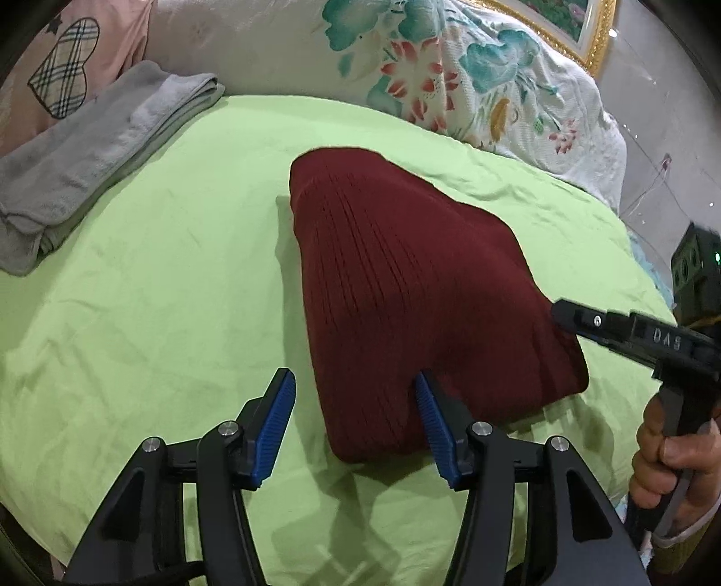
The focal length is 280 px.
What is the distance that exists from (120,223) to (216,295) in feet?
0.554

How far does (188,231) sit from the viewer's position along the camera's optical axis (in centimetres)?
23.1

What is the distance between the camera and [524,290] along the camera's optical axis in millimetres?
184

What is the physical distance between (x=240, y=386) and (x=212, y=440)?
0.318ft

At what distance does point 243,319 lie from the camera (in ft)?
0.625

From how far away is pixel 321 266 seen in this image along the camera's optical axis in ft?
0.529

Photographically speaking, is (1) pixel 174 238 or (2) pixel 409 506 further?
(1) pixel 174 238

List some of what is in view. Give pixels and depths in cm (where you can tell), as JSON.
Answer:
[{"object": "green bed sheet", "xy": [148, 280], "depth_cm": 18.8}, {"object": "floral pillow", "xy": [428, 67], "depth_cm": 40.8}, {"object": "folded grey towel", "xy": [81, 157]}, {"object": "dark red ribbed knit garment", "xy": [415, 288], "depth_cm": 14.2}]

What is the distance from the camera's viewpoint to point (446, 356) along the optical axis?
0.466 feet

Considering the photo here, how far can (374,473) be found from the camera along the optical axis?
0.476 ft

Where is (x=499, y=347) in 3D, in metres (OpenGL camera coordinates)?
(0.091, -0.028, -0.157)

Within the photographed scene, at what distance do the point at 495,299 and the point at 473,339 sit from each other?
0.034 metres

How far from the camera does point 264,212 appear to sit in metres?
0.266

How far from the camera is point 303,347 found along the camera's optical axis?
0.619ft

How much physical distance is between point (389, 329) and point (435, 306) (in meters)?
0.029

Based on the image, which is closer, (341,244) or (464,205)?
(341,244)

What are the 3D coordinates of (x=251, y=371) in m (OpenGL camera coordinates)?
(-0.066, -0.044, -0.169)

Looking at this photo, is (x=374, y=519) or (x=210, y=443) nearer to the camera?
(x=210, y=443)
